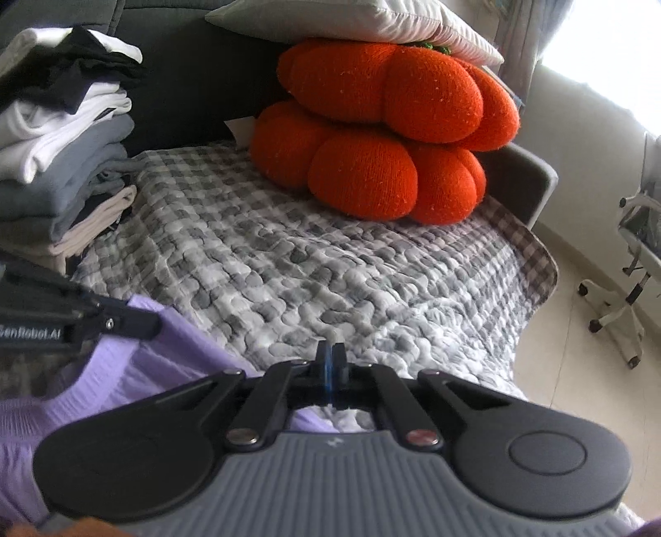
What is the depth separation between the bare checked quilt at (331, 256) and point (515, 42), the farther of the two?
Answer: 91 cm farther.
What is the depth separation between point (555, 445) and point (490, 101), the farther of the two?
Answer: 26 cm farther.
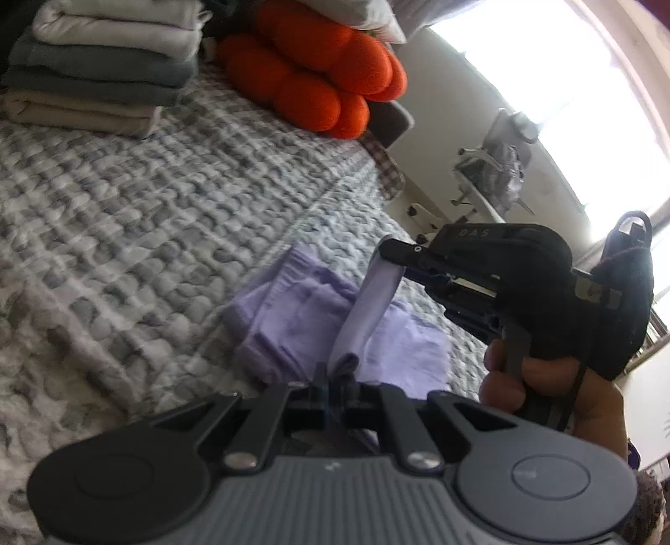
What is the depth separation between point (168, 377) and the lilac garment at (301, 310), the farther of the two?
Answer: 7 cm farther.
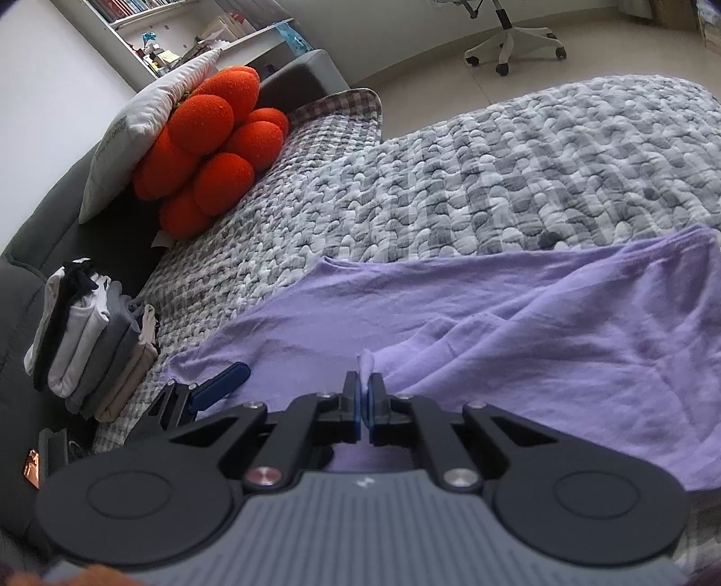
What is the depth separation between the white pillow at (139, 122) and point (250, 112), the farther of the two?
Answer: 20 cm farther.
